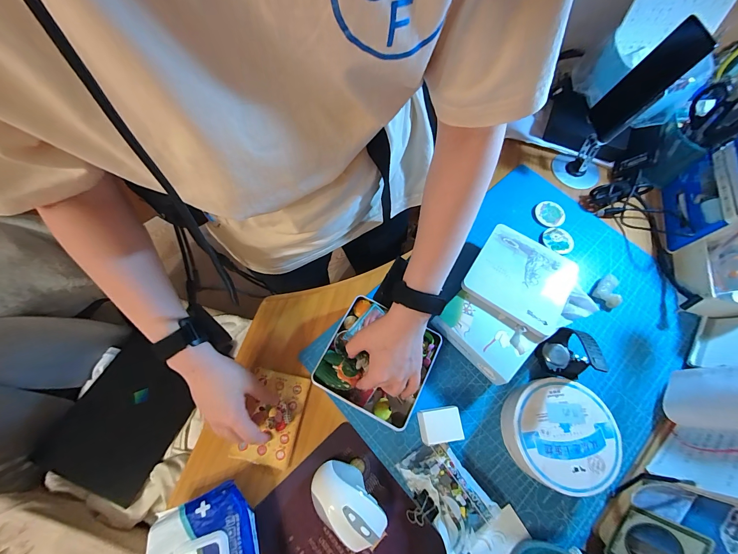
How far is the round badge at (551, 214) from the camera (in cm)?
60.6
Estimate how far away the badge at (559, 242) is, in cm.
58.4
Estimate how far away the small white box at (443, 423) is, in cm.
44.0
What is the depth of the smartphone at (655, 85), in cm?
49.4
